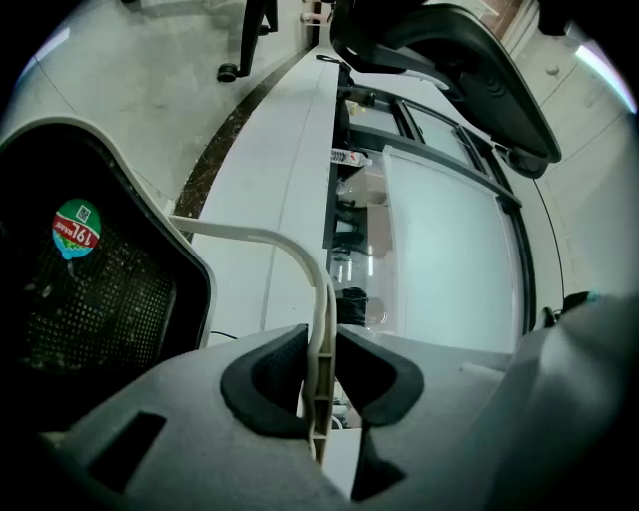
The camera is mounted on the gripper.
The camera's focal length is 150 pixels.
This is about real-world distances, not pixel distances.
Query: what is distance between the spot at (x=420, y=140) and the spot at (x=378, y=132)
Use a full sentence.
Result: The distance separating the spot at (x=420, y=140) and the spot at (x=378, y=132) is roughly 40.0 centimeters.
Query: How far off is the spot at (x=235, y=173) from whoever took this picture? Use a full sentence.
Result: In this image, the depth of the spot at (x=235, y=173) is roughly 31.9 centimeters.
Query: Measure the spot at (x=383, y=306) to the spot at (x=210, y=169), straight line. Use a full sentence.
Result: A string stretched from the spot at (x=383, y=306) to the spot at (x=210, y=169) would measure 88.9 centimeters.
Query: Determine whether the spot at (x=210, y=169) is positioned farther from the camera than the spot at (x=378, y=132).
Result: No
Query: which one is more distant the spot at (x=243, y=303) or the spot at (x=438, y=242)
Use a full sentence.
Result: Checking the spot at (x=243, y=303) against the spot at (x=438, y=242), the farther from the camera turns out to be the spot at (x=438, y=242).
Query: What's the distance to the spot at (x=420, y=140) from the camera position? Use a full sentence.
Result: From the lens, the spot at (x=420, y=140) is about 83.8 centimeters away.
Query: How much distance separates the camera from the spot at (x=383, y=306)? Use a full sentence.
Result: Seen from the camera, the spot at (x=383, y=306) lies at a depth of 70.5 centimeters.
